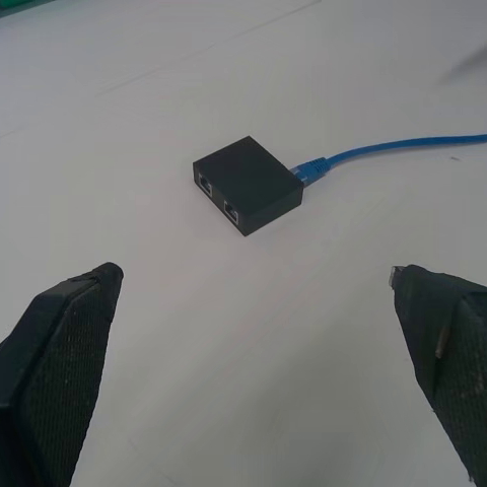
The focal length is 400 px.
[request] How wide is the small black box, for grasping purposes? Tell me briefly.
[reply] Looks like 5.6 centimeters.
